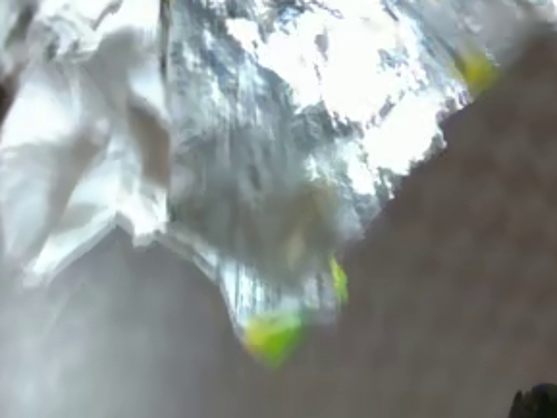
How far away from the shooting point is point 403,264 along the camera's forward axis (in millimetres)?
201

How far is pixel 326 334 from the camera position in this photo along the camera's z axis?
0.20 meters

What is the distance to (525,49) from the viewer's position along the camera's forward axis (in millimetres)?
182

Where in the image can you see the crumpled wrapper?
[305,103]

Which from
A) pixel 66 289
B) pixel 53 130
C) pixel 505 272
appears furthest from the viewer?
pixel 505 272

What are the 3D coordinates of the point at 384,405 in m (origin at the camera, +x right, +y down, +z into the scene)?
(0.036, 0.068, 0.224)

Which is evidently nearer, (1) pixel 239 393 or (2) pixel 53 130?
(2) pixel 53 130

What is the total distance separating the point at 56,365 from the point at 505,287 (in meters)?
0.15

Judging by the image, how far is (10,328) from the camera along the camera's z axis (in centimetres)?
16.9

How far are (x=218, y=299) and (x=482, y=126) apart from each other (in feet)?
0.30

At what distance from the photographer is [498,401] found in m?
0.24

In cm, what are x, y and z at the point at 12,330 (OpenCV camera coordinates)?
(-7.5, 3.4, 16.9)

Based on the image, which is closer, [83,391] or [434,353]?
[83,391]

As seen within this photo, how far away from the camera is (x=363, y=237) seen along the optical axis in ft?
0.63

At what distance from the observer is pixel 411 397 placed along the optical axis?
0.23 meters

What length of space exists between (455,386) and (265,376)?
0.07 m

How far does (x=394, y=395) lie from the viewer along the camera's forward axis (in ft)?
0.73

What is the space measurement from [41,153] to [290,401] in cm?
12.9
